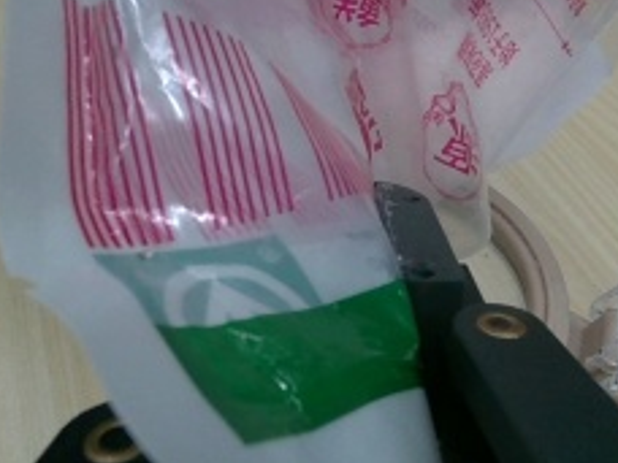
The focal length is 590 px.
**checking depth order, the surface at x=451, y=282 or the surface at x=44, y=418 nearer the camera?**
the surface at x=451, y=282

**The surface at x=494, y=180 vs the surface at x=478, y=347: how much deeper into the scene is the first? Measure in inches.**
approx. 9.0 inches

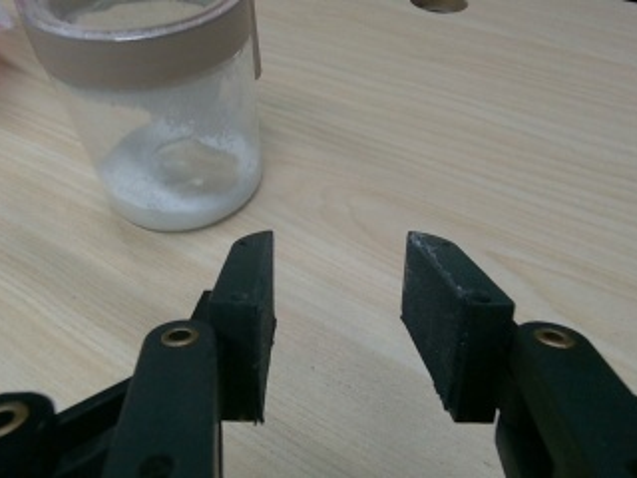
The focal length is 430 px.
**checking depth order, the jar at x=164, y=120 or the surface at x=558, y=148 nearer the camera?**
the jar at x=164, y=120

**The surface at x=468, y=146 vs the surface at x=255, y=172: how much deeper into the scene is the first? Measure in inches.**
approx. 1.6 inches

